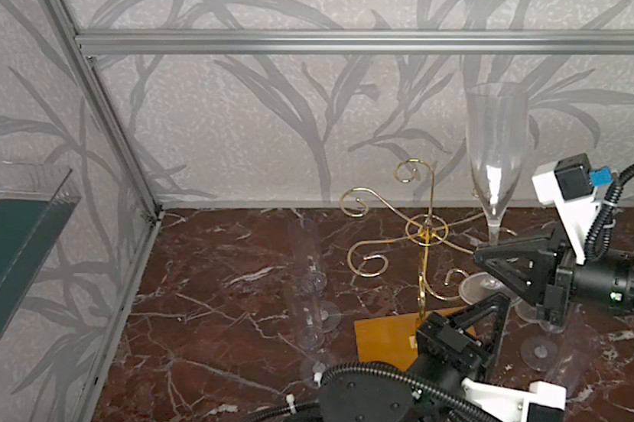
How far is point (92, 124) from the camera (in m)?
1.06
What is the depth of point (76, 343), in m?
1.00
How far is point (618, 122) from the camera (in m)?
1.13
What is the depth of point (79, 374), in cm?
101.0
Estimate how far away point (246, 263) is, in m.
1.14
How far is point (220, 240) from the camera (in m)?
1.18
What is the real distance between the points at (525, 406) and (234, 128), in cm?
86.2
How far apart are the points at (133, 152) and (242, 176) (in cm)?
21.7
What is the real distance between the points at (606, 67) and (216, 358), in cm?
88.6
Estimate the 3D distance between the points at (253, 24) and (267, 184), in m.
0.37
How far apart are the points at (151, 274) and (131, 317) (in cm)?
10.5
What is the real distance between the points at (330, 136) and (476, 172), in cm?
67.5
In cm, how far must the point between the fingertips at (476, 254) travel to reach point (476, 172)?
9.2
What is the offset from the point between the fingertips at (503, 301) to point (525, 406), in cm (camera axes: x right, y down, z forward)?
0.3, 8.4, -8.2
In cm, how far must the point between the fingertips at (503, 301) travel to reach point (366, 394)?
20.6
